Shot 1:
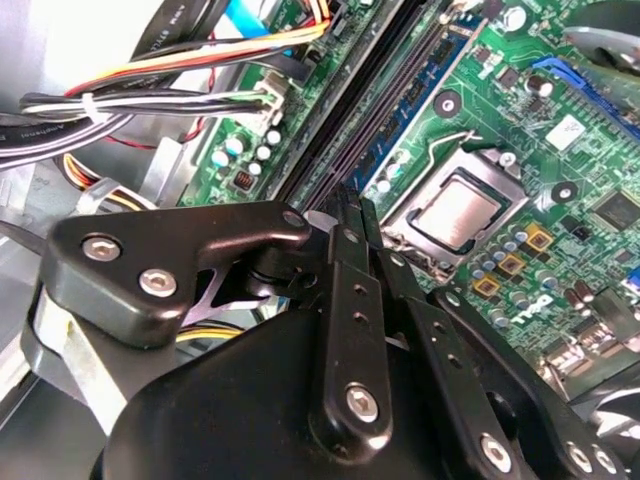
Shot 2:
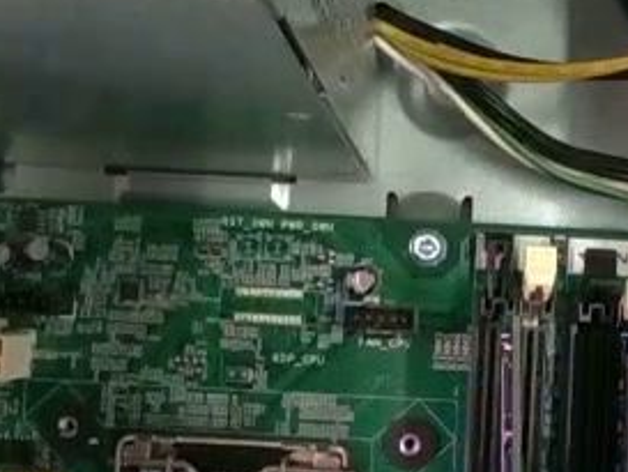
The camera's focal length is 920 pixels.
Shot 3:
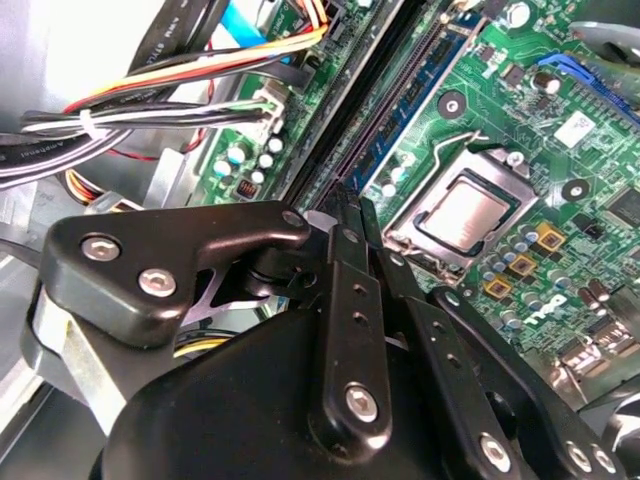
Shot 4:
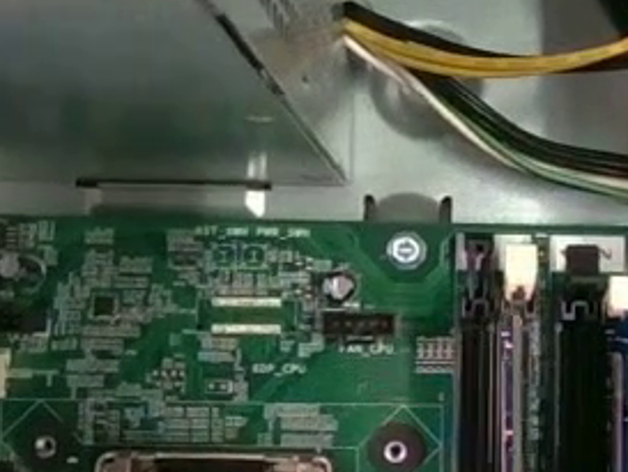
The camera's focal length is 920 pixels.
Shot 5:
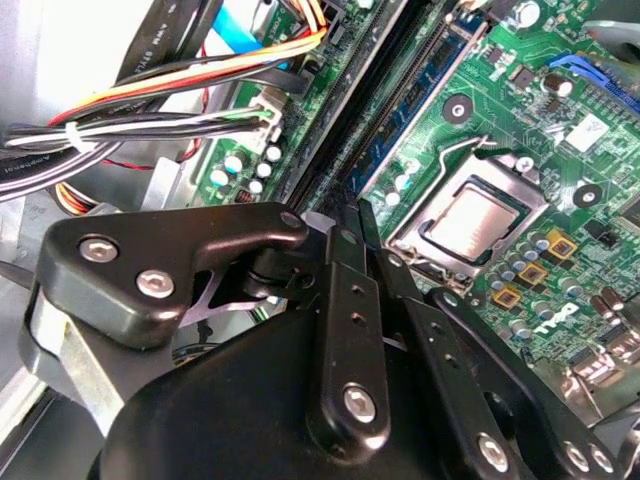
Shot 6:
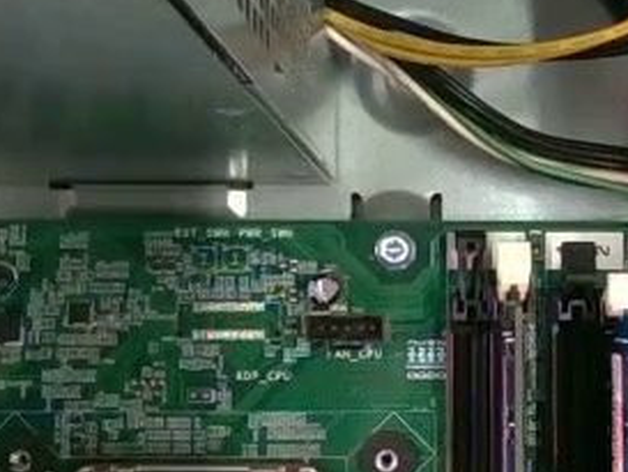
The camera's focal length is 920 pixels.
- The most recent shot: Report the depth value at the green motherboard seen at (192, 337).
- Approximately 19.6 cm
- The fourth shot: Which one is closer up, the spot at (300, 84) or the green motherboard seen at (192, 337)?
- The spot at (300, 84)
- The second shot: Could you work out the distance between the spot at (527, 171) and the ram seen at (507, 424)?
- Approximately 6.0 cm
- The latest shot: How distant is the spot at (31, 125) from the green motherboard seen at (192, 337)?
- Approximately 6.7 cm
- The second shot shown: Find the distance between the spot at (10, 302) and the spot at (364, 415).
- Approximately 8.2 cm
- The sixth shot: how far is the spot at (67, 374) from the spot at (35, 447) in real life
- Approximately 1.6 cm
